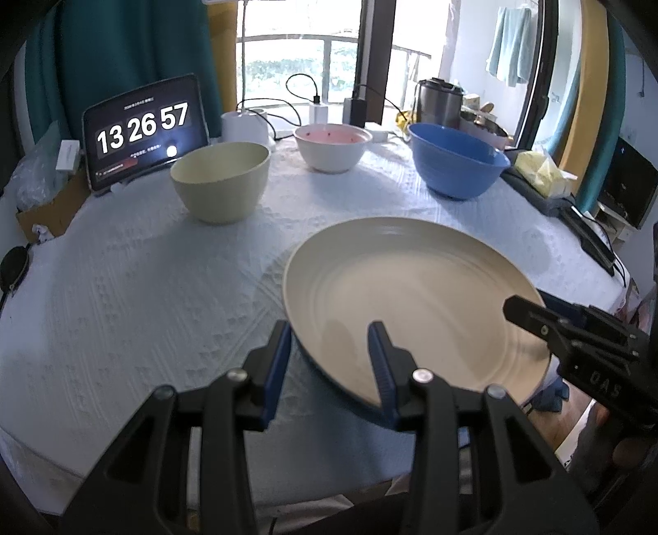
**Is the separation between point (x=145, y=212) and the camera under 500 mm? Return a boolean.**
True

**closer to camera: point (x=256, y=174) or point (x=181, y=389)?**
That would be point (x=181, y=389).

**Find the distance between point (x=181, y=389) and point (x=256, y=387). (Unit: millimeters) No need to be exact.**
Close to 115 mm.

